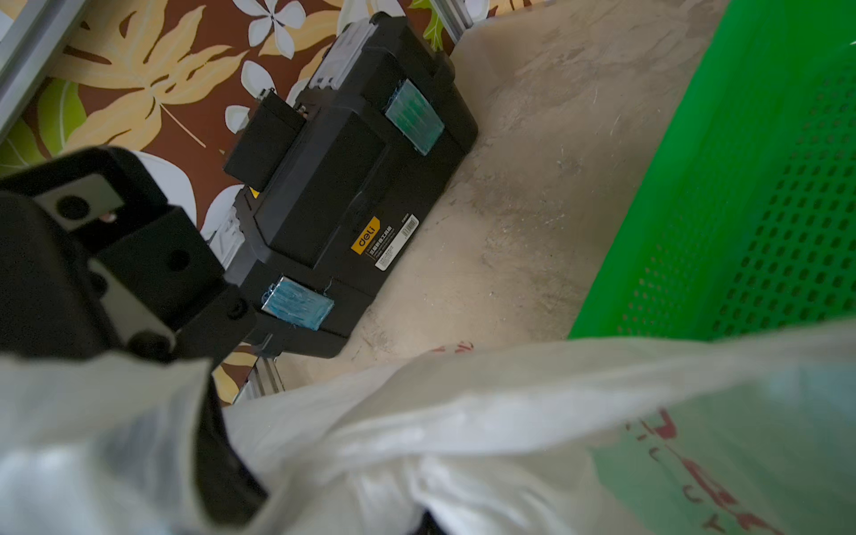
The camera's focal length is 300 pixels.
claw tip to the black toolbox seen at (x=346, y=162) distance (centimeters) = 30.7
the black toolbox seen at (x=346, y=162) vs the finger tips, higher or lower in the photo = higher
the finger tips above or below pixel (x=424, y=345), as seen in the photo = below
